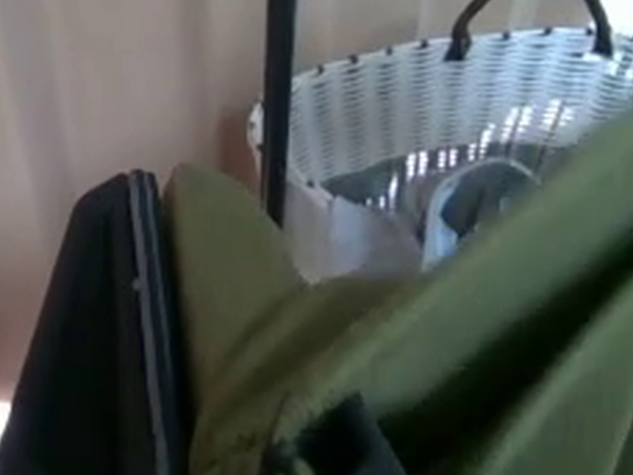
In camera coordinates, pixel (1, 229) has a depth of 83.6 centimeters.
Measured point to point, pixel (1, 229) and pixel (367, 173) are 39.1 centimeters apart.
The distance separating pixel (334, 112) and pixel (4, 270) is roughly 36.7 centimeters.
